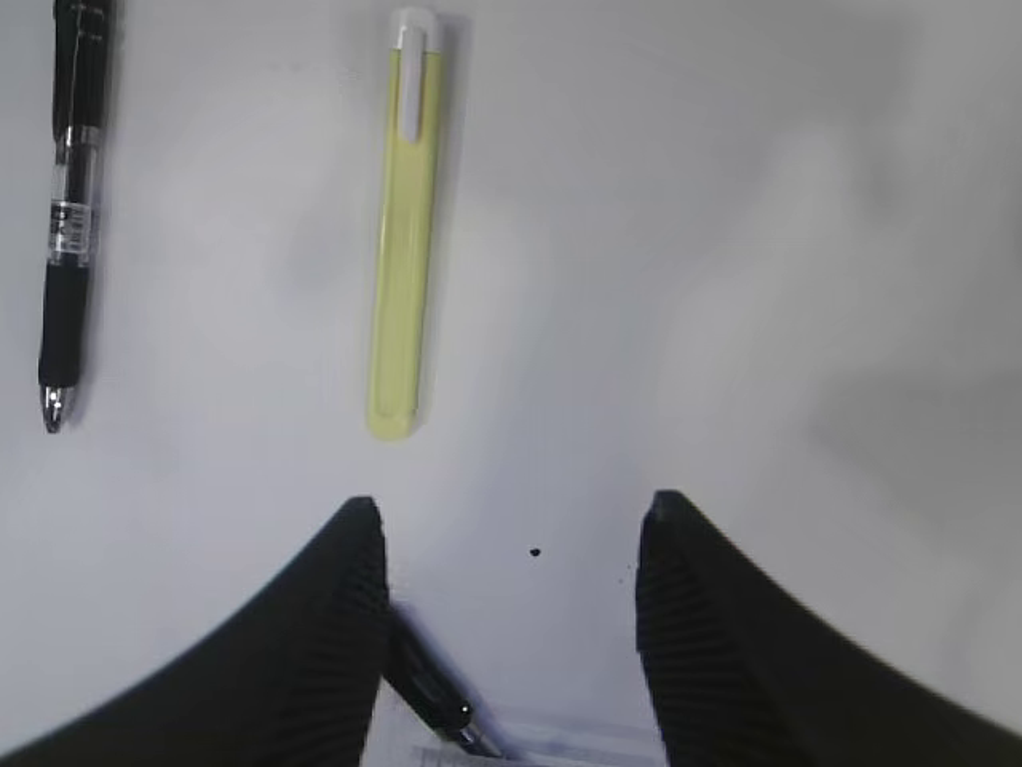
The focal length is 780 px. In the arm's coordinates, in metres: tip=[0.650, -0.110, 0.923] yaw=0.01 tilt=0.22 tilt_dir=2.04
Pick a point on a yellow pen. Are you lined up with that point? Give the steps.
Yellow pen: at (412, 96)
Where the gripper would land: (539, 342)
Error right in the picture ≈ -0.038 m
Error up in the picture ≈ 0.073 m
Picture right, in the arm's axes = (cos(yaw), sin(yaw)) = (cos(0.01), sin(0.01)) = (1.000, 0.010)
Picture up, in the arm's axes = (-sin(yaw), cos(yaw)) = (-0.010, 1.000)
Move = error right × picture right + error up × picture up = -0.038 × (1.000, 0.010) + 0.073 × (-0.010, 1.000) = (-0.039, 0.073) m
New position = tip + move = (0.650, -0.110) + (-0.039, 0.073) = (0.611, -0.037) m
Length of the move = √((-0.039)² + 0.073²) = 0.083 m
Lined up (within 0.02 m)? 0.083 ≥ 0.02, so no
